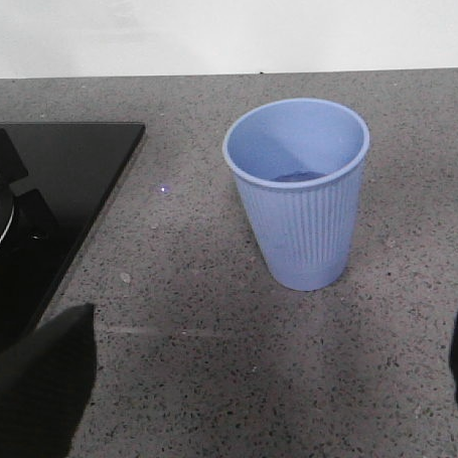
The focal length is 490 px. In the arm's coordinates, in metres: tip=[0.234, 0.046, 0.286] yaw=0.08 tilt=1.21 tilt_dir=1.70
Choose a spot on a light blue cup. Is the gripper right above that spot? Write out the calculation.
Light blue cup: at (293, 151)
Going straight down, the gripper lands: below the image
Gap right in the image ≈ -0.001 m
Gap up in the image ≈ 0.199 m
Image right, in the arm's axes = (cos(yaw), sin(yaw)) = (cos(0.08), sin(0.08)) = (0.997, 0.080)
Image up, in the arm's axes = (-sin(yaw), cos(yaw)) = (-0.080, 0.997)
Move = gap right × image right + gap up × image up = -0.001 × (0.997, 0.080) + 0.199 × (-0.080, 0.997) = (-0.017, 0.198) m
Target = tip + move = (0.234, 0.046) + (-0.017, 0.198) = (0.217, 0.244) m
Distance to move = √((-0.017)² + 0.198²) = 0.199 m
Lined up (within 0.02 m)? 0.199 ≥ 0.02, so no
